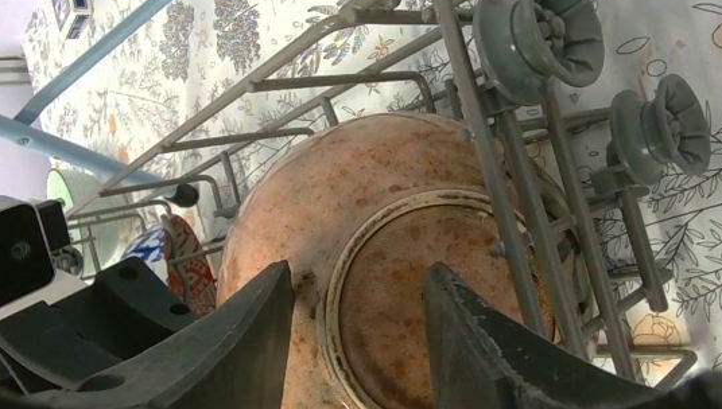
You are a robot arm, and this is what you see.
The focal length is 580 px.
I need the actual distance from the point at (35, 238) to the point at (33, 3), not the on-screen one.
57.6 cm
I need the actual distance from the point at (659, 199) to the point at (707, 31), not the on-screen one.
5.6 cm
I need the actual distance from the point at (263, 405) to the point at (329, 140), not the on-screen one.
8.9 cm
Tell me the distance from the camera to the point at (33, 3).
70.2 cm
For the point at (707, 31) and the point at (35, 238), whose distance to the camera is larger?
the point at (35, 238)
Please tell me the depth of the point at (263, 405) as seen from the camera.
10.4 cm
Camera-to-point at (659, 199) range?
19.8 cm
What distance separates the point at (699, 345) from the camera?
19.7 cm
